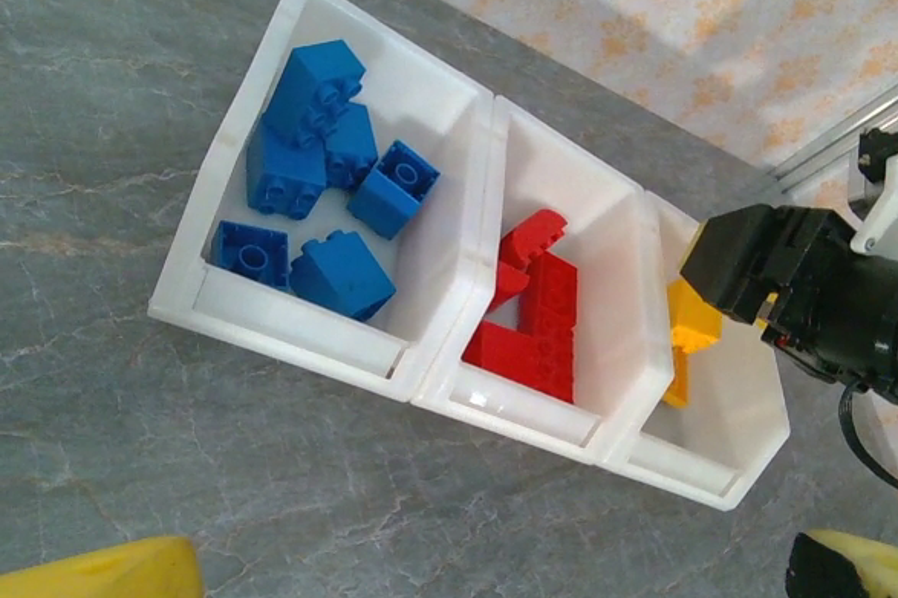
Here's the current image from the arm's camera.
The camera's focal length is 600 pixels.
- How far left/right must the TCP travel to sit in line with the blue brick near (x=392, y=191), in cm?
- left 5.3 cm
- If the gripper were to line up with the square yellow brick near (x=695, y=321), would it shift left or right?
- right
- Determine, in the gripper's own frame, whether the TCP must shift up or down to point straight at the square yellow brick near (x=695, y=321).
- down
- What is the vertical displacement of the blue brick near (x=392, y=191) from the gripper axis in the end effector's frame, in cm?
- up 0.4 cm
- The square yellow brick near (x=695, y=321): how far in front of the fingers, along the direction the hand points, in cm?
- 30.8 cm
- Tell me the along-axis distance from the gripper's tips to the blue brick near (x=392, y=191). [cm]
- 25.6 cm
